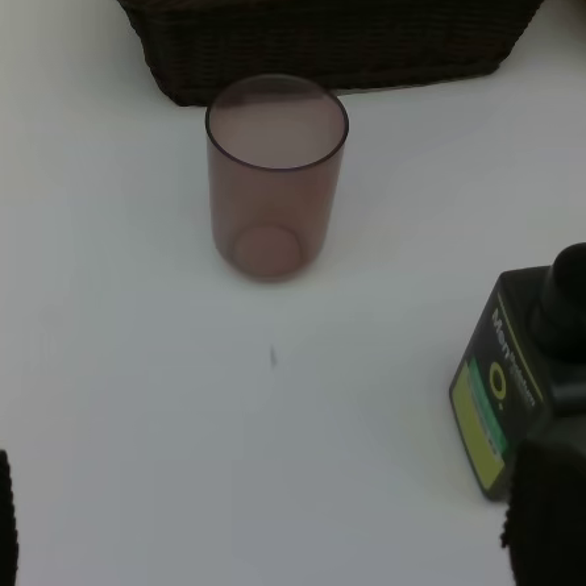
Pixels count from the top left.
Operator: Operator check: the translucent pinkish cup near (274, 171) left or right of TCP?
Robot: right
Operator: In this picture, how far from the camera is the translucent pinkish cup near (274, 171)?
Robot: roughly 34.9 cm
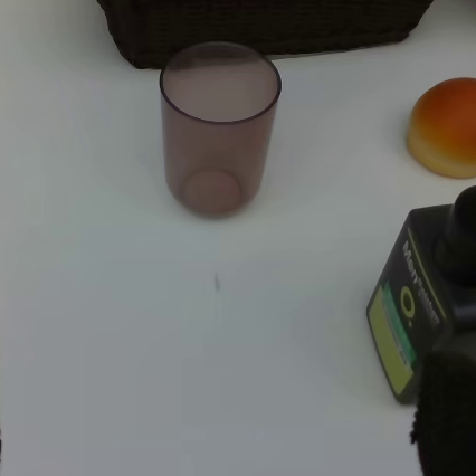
Operator: Operator check: the pump bottle near (450, 292) left or right of TCP?
Robot: right
Operator: In this picture, how far from the camera is the cup near (218, 127)?
Robot: roughly 35.4 cm
